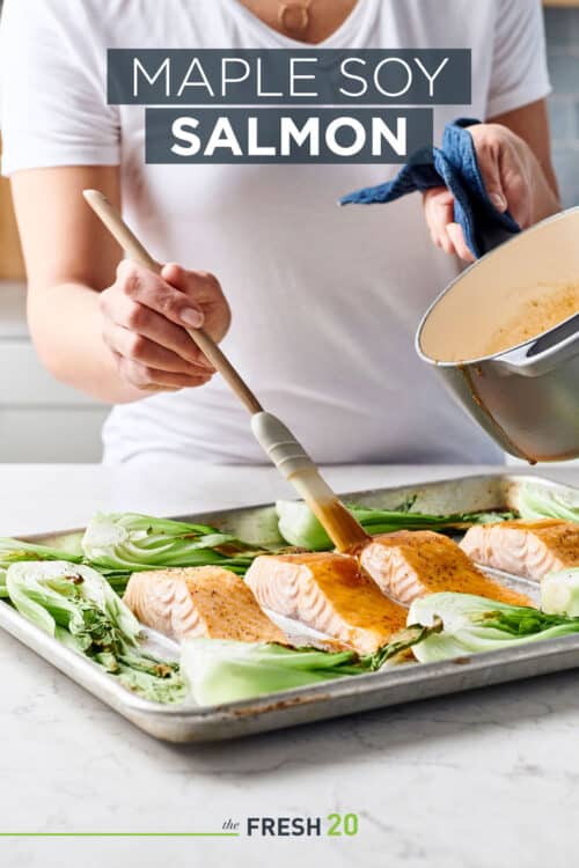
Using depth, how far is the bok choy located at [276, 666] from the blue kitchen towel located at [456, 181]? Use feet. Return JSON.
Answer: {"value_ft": 1.6}
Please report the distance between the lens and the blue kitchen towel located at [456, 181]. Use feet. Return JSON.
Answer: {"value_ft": 4.5}
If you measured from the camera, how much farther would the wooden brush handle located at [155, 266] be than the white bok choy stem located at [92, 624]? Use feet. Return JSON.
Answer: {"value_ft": 0.8}
